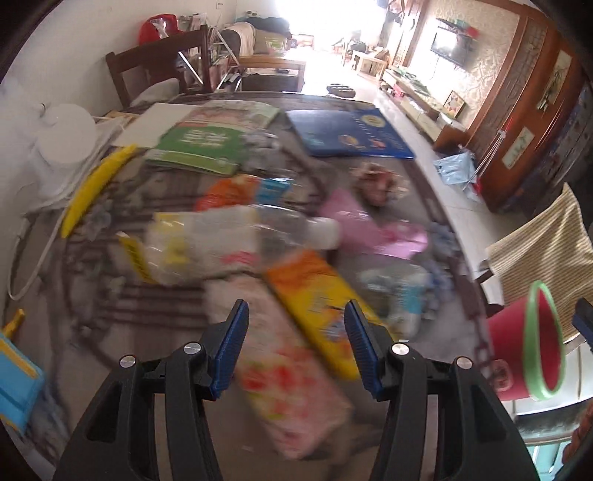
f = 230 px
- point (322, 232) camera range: 22 cm.
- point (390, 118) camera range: 226 cm.
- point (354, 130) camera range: 44 cm.
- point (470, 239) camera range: 141 cm.
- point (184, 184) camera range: 31 cm.
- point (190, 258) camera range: 16 cm.
